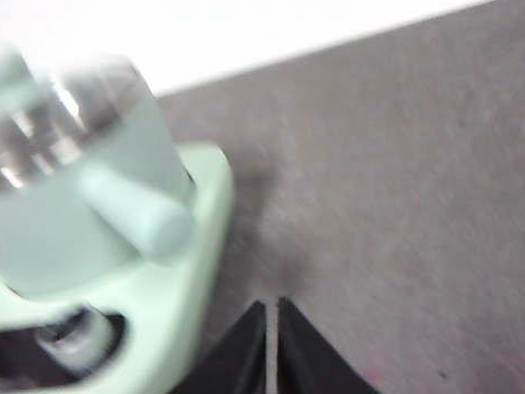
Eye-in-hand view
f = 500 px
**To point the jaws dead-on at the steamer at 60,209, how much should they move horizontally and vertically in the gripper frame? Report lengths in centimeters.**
12.2 centimeters left, 4.1 centimeters down

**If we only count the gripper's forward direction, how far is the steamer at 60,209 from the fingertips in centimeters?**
16.7 centimeters

